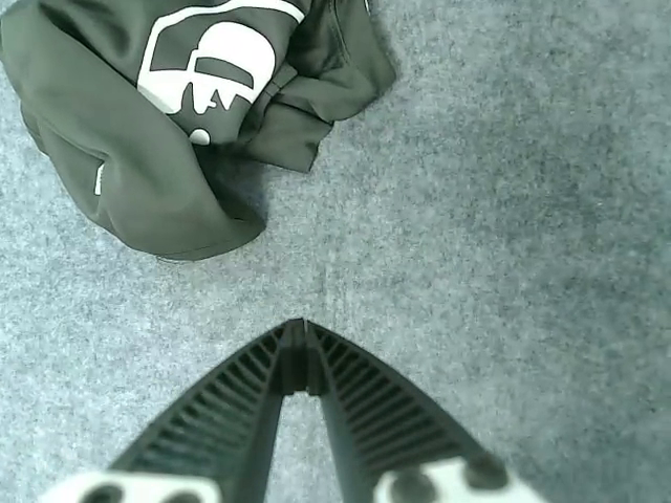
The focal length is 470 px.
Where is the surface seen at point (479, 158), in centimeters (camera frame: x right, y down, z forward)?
(7.9, -5.0, 25.6)

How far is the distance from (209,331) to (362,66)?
171 millimetres

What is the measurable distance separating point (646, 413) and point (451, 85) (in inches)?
7.96

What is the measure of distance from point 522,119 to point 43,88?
23.9 centimetres

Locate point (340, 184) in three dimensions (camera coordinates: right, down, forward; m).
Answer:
(0.004, -0.037, 0.266)

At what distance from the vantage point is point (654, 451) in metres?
0.249

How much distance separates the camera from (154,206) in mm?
227

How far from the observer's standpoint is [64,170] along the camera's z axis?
24.2 cm

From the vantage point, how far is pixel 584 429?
253mm

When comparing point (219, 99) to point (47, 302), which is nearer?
point (219, 99)

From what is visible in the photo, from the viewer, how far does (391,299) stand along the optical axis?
0.866 ft

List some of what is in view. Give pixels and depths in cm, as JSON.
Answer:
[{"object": "crumpled dark shirt", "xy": [127, 157], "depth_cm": 22.3}]

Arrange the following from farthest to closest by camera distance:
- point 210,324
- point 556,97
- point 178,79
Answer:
1. point 210,324
2. point 556,97
3. point 178,79

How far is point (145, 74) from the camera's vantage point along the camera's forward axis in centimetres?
22.4

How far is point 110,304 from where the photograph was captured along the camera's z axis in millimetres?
286

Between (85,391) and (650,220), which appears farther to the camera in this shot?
(85,391)

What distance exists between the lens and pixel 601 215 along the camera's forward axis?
0.249m

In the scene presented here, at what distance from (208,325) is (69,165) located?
0.369 ft
